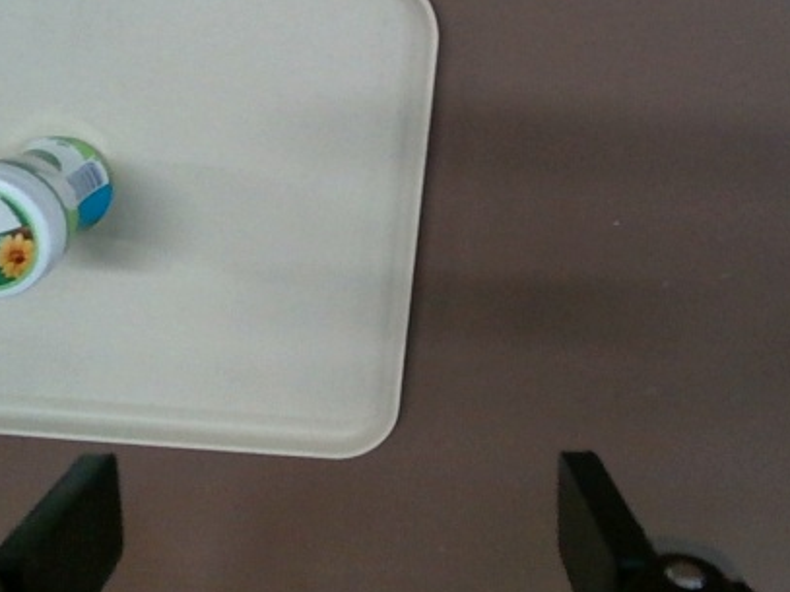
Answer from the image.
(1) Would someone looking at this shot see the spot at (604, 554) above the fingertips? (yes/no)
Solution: No
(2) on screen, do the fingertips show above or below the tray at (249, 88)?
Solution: Below
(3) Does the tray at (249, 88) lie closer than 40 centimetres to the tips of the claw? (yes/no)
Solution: Yes
